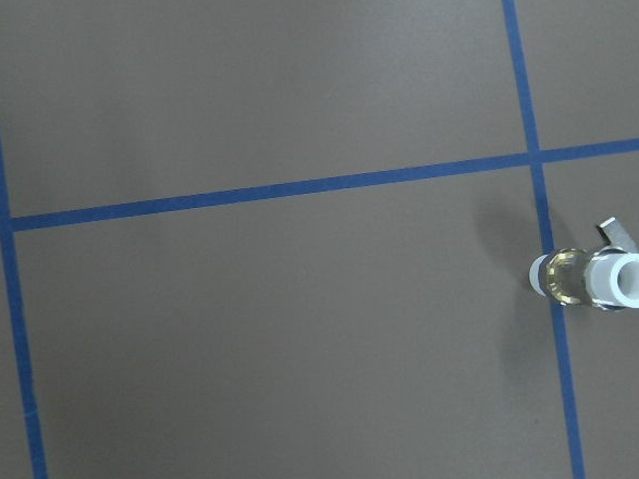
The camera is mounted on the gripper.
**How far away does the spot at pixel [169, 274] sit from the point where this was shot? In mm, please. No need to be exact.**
374 millimetres.

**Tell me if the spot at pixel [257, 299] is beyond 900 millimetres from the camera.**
No.

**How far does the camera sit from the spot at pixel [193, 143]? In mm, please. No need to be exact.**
376 millimetres.

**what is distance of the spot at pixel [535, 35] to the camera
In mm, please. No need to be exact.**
398 millimetres.

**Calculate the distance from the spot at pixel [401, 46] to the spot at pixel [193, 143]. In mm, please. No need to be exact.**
175 millimetres.

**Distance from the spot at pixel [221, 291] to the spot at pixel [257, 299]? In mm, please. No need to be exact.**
27 millimetres.

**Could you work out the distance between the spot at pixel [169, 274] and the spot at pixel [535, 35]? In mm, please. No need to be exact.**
338 millimetres.

